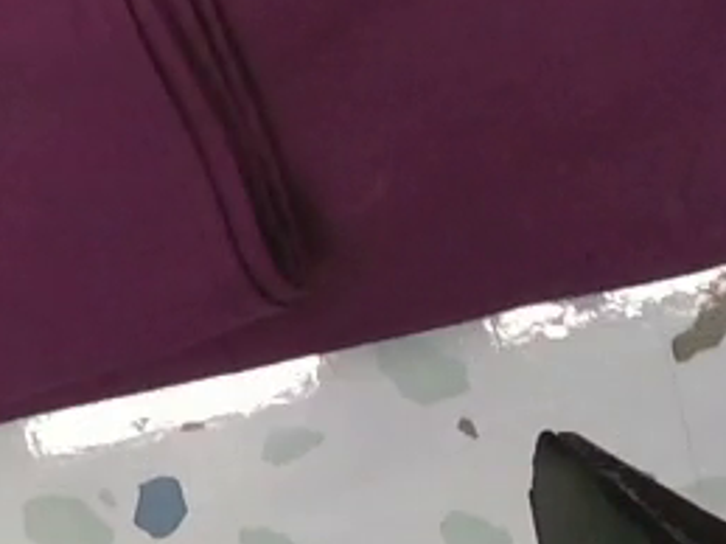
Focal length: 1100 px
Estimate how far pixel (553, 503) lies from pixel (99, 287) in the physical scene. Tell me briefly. About 11.6 cm, straight-line.
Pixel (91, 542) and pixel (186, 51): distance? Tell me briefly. 11.8 cm
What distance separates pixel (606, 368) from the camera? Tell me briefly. Somewhere near 22.6 cm.
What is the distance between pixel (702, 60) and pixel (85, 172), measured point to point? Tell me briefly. Roughly 11.8 cm in a straight line.
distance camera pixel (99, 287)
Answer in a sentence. It's 22.3 cm away.
